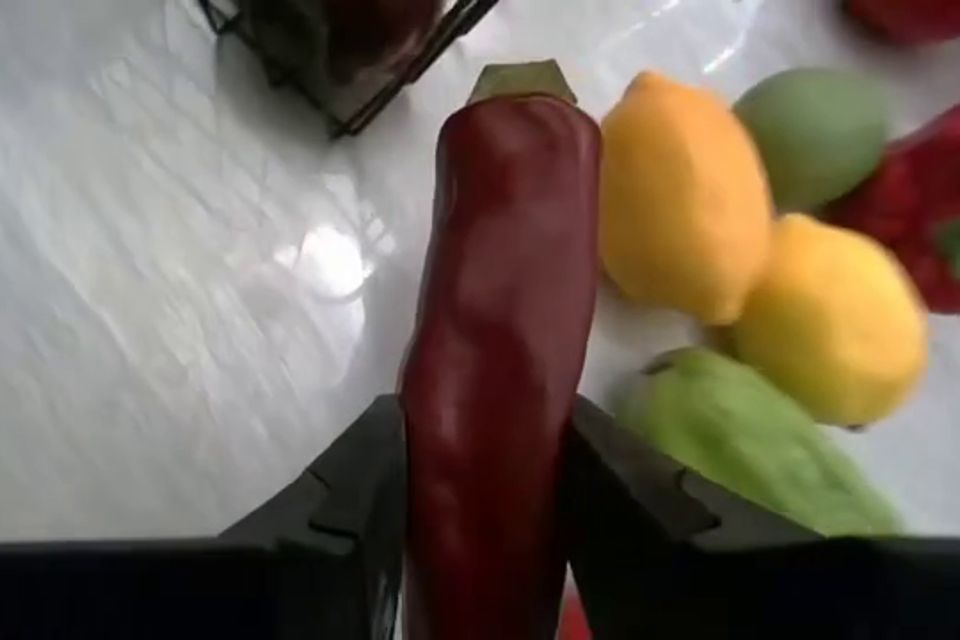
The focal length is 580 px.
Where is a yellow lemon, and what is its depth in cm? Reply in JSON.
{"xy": [687, 198], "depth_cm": 16.1}
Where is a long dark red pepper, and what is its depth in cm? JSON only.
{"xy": [493, 367], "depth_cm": 9.0}
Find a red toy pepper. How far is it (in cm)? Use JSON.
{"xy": [916, 207], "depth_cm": 20.5}
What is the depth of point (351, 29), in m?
0.16
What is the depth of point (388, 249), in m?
0.19
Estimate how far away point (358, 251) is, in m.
0.19
